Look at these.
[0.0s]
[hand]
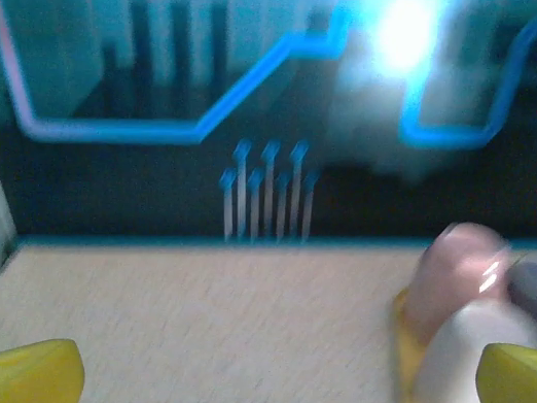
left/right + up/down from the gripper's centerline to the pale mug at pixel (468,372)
Roughly 143 millimetres to the right and 166 millimetres down.

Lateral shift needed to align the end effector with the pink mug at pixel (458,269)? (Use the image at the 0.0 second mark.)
For the pink mug at pixel (458,269): 158 millimetres to the right.

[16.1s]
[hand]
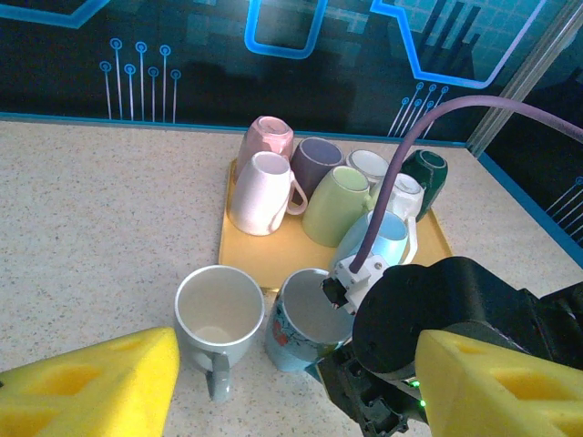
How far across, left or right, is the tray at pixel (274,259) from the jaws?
Approximately 31 millimetres to the left.

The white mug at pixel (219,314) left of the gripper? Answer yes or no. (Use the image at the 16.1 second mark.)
Yes.

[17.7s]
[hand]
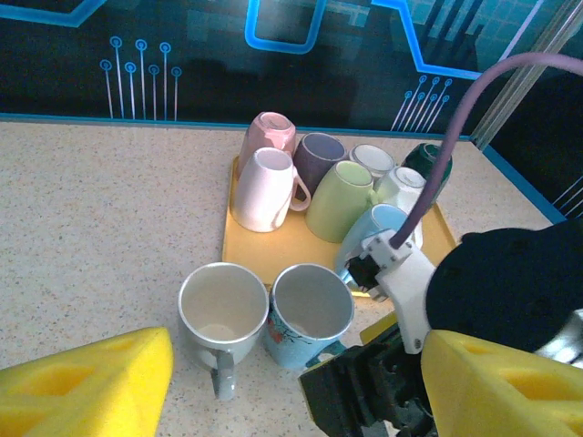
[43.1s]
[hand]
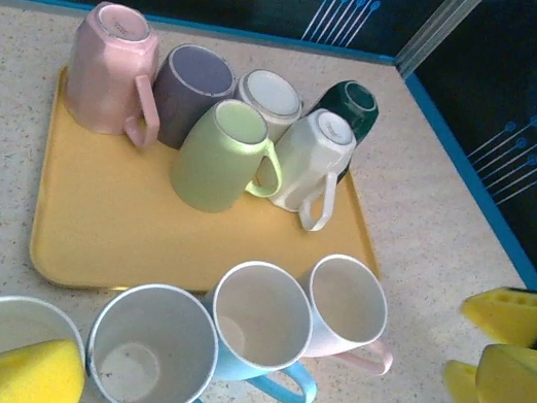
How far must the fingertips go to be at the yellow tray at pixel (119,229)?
approx 327 millimetres

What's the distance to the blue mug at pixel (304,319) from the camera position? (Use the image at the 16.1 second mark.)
Depth: 332 millimetres.

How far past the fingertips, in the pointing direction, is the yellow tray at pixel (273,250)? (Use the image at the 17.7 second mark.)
About 352 millimetres.

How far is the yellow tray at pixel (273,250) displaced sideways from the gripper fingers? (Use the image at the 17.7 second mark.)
About 33 millimetres to the left, I think.

